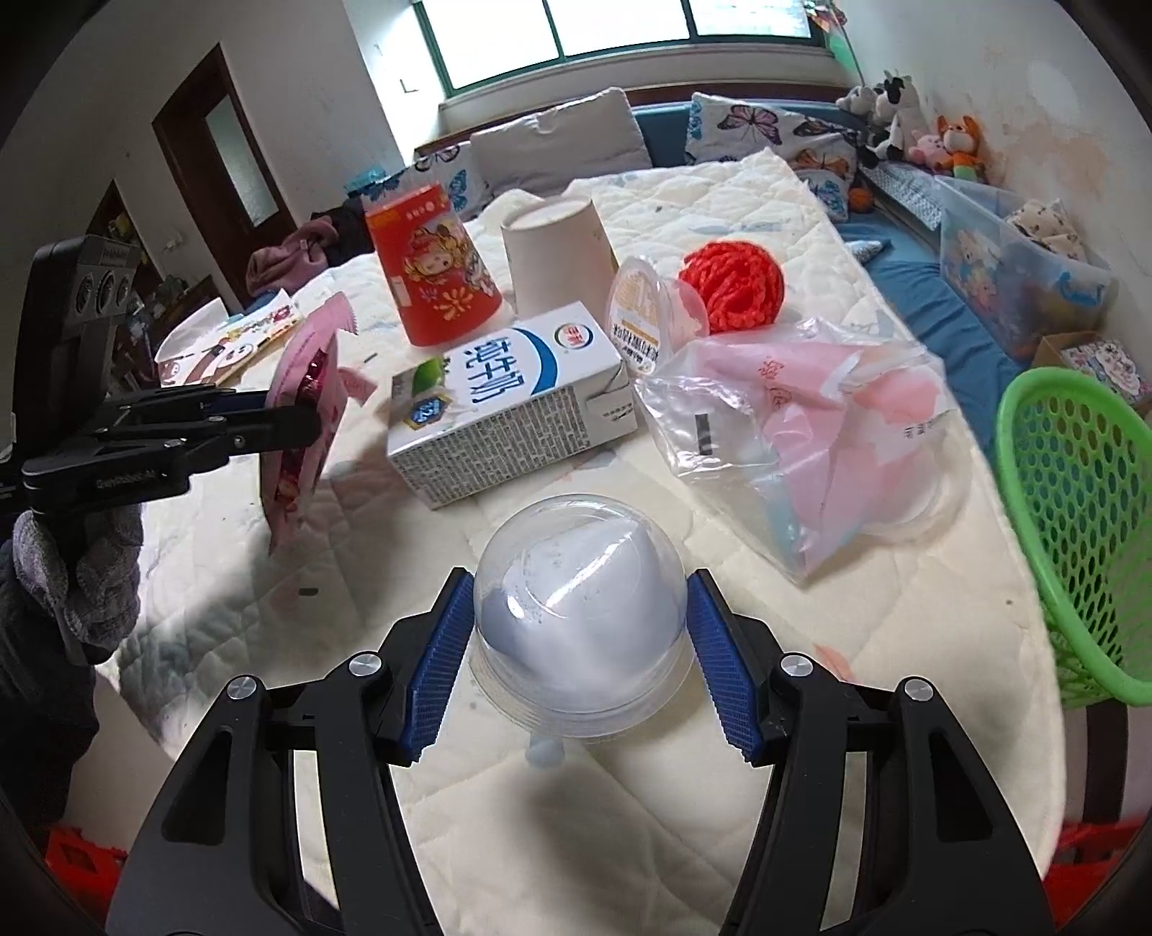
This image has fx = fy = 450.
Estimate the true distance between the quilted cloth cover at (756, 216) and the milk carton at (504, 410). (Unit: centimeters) 33.7 centimeters
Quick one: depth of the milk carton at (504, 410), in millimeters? 173 millimeters
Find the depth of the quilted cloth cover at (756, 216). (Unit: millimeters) 347 millimeters
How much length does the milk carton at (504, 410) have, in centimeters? 10.4 centimeters
